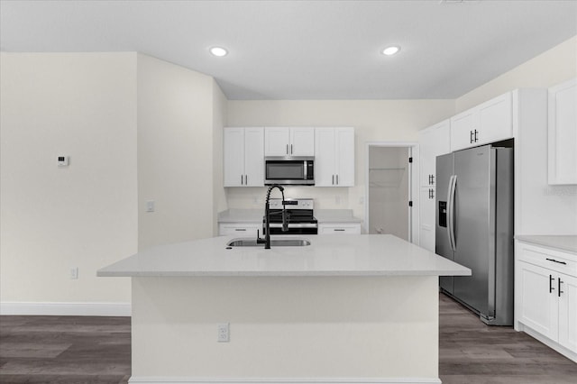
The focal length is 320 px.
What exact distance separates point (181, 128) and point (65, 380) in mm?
2491

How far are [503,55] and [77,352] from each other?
15.6 ft

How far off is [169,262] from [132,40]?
7.58 feet

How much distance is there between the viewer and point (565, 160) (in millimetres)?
2654

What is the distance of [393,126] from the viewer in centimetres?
482

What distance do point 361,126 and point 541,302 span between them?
307 cm

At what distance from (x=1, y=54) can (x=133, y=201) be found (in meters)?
2.05

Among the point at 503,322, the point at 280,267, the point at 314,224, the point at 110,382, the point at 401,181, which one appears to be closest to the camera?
the point at 280,267

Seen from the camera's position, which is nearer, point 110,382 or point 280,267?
point 280,267

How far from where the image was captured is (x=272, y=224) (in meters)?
4.24

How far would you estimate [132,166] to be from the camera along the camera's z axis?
323 cm

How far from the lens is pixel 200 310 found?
195cm

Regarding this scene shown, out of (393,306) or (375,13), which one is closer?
(393,306)

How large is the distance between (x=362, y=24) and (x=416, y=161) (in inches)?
106

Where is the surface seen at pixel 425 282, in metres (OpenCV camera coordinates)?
(0.84, 0.55, 1.93)

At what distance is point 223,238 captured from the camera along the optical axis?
259 cm

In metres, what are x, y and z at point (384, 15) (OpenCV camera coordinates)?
(0.76, -1.40, 2.52)

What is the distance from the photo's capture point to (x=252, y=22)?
264cm

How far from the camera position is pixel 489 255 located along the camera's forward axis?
9.68 feet

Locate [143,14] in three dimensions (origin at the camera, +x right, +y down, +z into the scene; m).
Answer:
(-1.15, -1.41, 2.53)

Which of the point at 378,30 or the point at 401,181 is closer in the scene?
the point at 378,30

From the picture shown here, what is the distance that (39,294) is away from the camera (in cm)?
328

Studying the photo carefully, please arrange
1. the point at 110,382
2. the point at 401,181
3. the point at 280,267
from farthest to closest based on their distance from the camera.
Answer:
the point at 401,181
the point at 110,382
the point at 280,267
